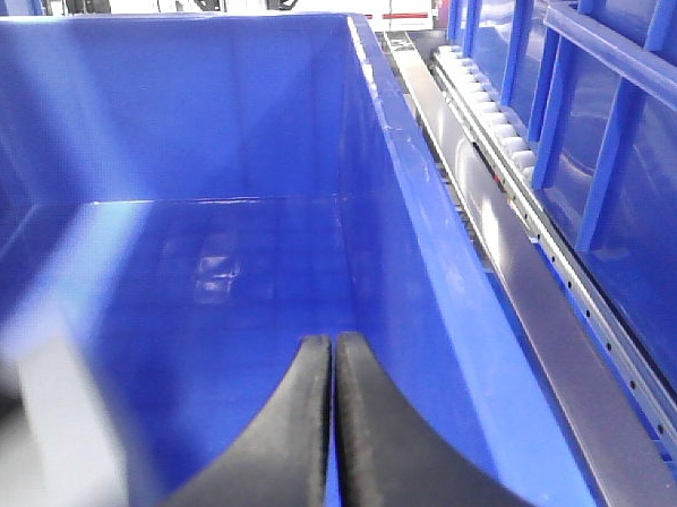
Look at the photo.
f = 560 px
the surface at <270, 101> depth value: 488 millimeters
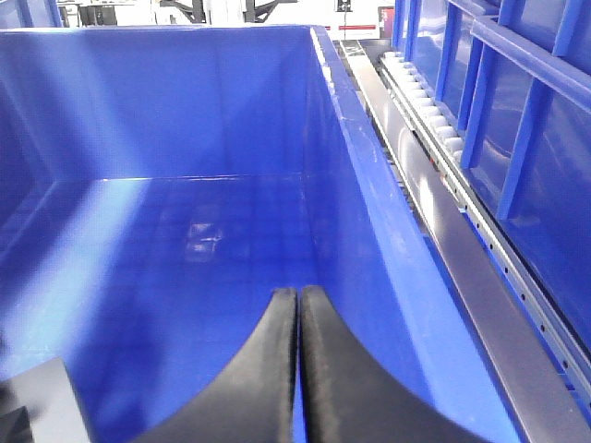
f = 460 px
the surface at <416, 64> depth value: 825 millimeters
